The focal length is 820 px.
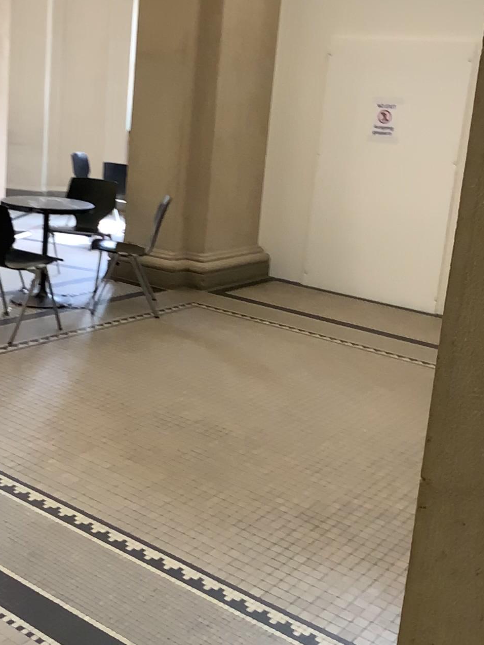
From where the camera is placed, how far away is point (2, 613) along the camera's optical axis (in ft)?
7.76

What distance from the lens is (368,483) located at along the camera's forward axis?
11.3 feet

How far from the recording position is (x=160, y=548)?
279 centimetres

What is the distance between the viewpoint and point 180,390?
169 inches

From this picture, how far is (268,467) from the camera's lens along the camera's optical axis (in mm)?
3496

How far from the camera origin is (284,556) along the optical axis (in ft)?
9.28

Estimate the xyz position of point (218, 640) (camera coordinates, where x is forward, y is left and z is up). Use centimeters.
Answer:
(236, 7, -88)

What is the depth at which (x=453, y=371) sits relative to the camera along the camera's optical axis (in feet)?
3.26

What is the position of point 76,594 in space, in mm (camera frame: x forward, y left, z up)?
(2489, 495, -808)

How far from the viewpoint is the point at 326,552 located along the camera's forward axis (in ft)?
9.46

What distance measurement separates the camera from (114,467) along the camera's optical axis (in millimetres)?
3344
